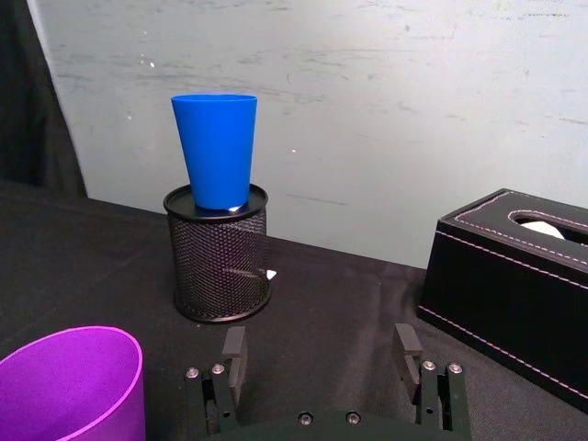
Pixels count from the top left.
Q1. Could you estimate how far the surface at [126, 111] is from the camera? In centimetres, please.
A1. ~82.7 cm

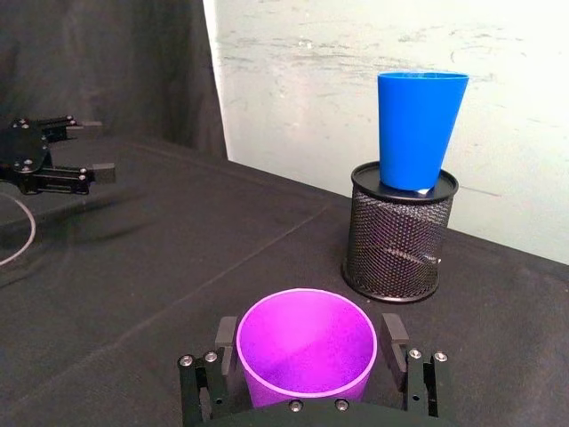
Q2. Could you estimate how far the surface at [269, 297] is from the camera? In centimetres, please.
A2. ~17.8 cm

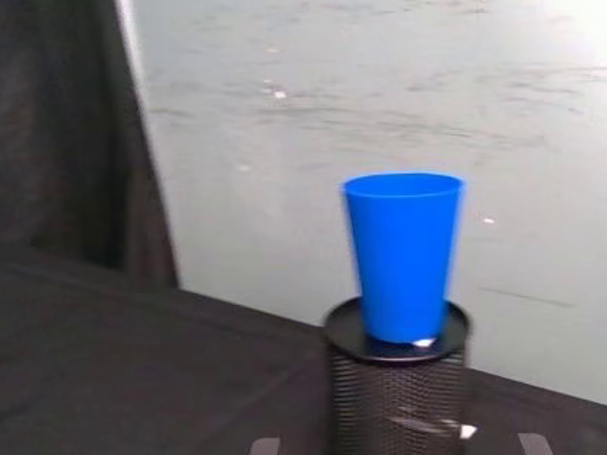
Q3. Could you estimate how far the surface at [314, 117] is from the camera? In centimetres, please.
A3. ~82.4 cm

